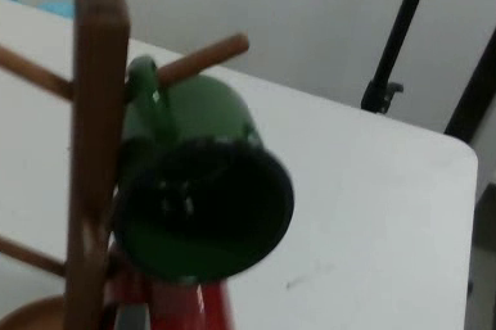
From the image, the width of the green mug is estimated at 8.2cm.
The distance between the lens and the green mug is 44.0cm.
